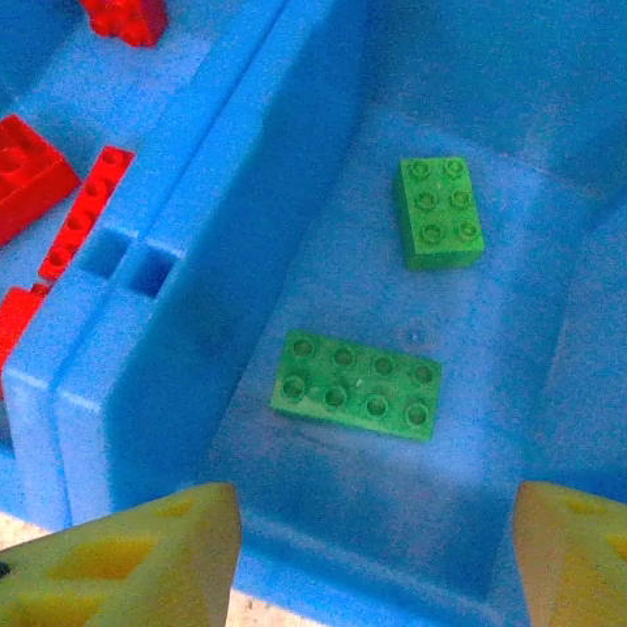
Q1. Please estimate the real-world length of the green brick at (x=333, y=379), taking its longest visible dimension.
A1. My estimate is 6.3 centimetres.

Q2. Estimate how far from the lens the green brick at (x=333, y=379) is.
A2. It's about 20.0 centimetres away.

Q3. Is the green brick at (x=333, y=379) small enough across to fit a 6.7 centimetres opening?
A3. Yes

